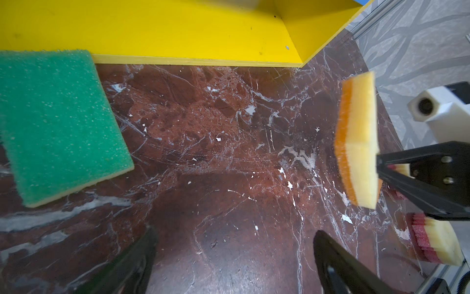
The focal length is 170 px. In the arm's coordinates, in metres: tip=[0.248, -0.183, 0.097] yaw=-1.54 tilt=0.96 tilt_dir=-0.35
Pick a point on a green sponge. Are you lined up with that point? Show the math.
Green sponge: at (58, 122)
Where the gripper would land if lowered vertically: (190, 232)
Error right in the image ~ -0.119 m
Error up in the image ~ 0.080 m
Image right, in the arm's axes = (cos(yaw), sin(yaw)) = (cos(-1.54), sin(-1.54)) = (0.031, -1.000)
Image up, in the arm's axes = (-sin(yaw), cos(yaw)) = (1.000, 0.031)
Move = error right * image right + error up * image up = -0.119 * (0.031, -1.000) + 0.080 * (1.000, 0.031) = (0.076, 0.121) m
New position = tip + move = (0.248, -0.183) + (0.076, 0.121) = (0.324, -0.062) m
Length of the move = sqrt(0.076**2 + 0.121**2) = 0.143 m
Lined up (within 0.02 m)? 0.143 >= 0.02, so no
